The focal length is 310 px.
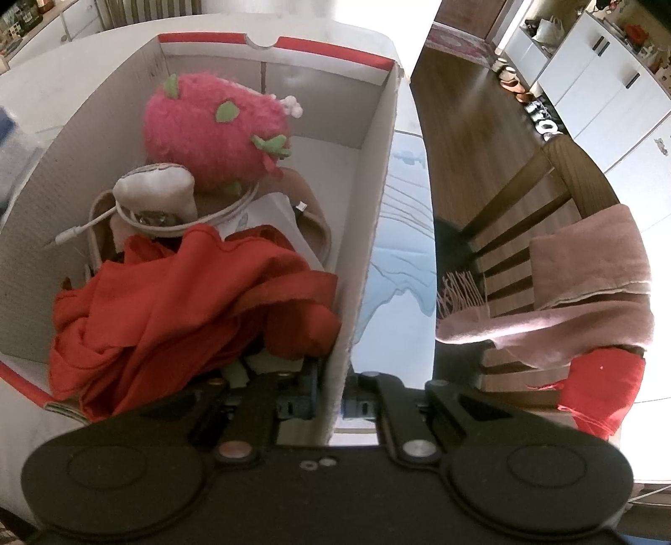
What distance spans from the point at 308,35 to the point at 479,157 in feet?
3.903

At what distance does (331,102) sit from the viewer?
8.84 inches

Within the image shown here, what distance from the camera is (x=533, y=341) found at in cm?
38.5

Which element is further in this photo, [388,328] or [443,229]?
[443,229]

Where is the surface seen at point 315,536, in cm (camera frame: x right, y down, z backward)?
(-0.3, 3.6, -3.3)

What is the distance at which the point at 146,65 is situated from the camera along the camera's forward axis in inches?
6.81

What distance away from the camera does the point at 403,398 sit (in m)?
0.080

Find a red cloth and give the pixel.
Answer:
[189, 302]

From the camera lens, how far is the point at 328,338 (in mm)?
118

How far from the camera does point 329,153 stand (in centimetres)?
25.0

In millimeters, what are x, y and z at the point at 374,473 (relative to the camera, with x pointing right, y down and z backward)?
(7, 34, -47)

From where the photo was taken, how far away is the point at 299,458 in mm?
52

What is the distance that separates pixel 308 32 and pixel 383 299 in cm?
37.4

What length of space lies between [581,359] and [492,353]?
8.72 inches

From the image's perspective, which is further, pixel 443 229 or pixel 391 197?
pixel 443 229

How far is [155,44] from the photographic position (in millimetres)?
170

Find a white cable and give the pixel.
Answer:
[69,234]

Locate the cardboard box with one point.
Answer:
(369, 235)

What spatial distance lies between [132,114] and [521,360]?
1.879 ft

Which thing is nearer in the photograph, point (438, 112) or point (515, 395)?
point (515, 395)

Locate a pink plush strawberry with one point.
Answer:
[218, 138]
